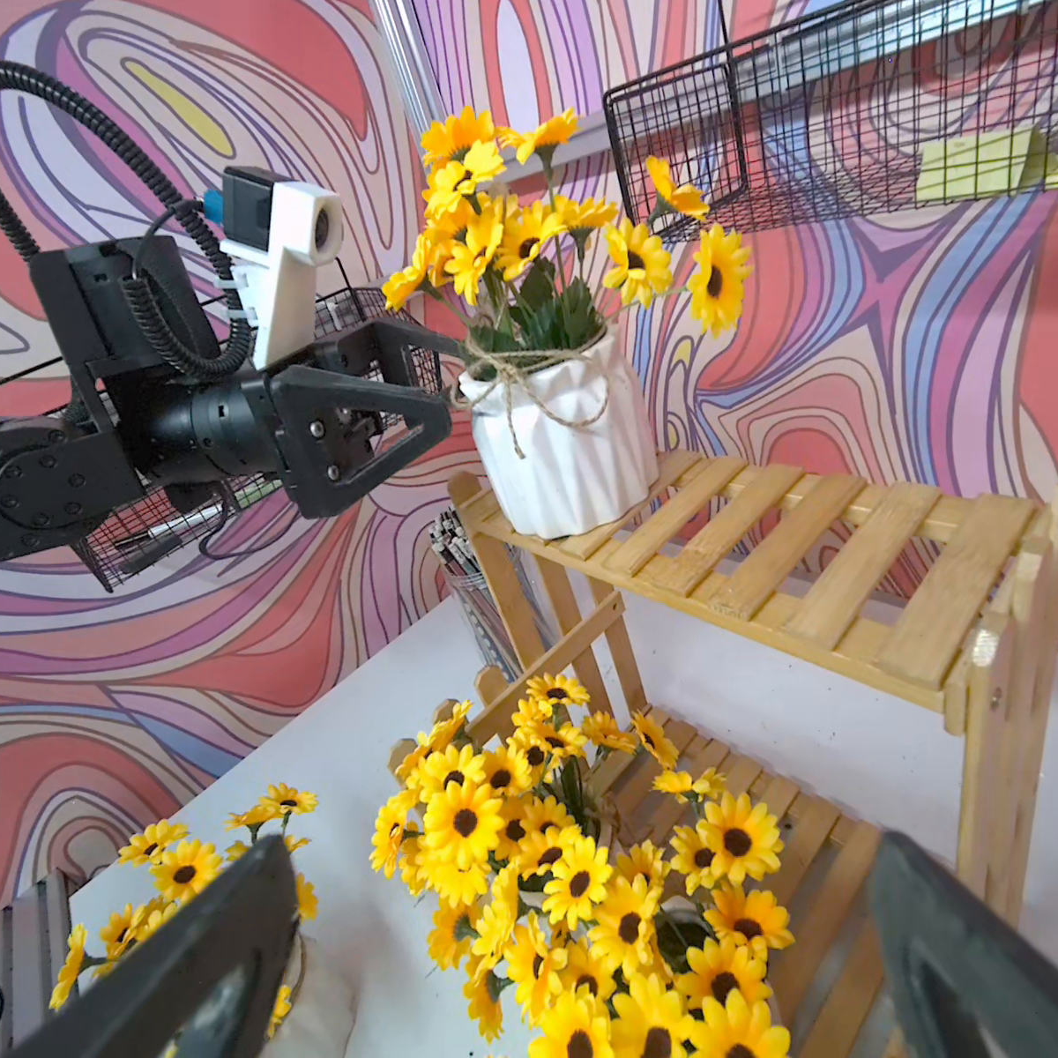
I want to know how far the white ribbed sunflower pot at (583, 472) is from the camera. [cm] about 29.1 centimetres
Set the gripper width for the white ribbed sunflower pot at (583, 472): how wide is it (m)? about 0.086 metres
